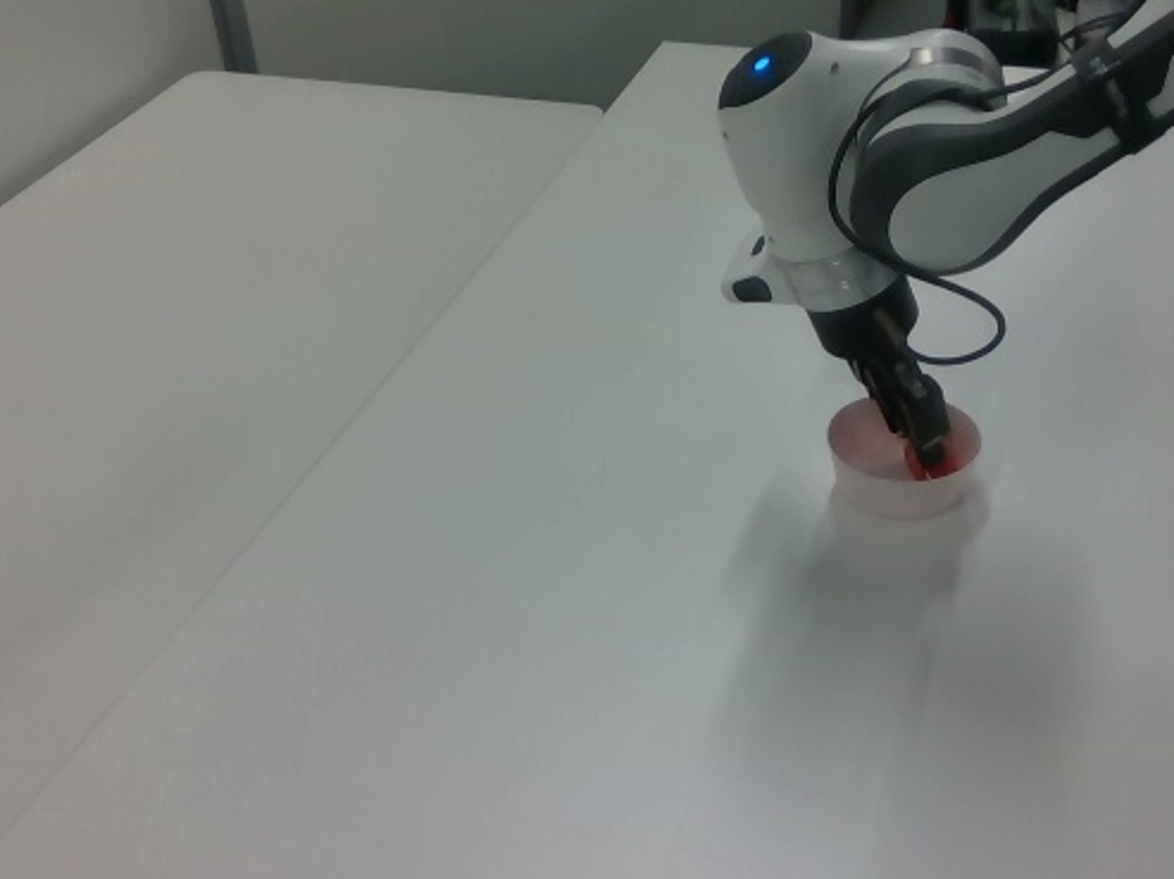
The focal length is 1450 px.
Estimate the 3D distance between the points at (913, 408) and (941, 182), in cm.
23.4
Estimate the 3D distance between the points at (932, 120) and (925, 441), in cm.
28.5
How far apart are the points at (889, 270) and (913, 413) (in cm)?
10.7
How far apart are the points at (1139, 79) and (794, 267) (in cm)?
26.4
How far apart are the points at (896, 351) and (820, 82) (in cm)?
21.8
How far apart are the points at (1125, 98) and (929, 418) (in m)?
0.300
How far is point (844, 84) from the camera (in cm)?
91.2
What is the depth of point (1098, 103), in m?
0.805
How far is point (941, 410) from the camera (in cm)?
104.2
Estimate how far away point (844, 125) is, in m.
0.926
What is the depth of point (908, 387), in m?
1.036
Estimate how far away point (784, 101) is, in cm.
90.3
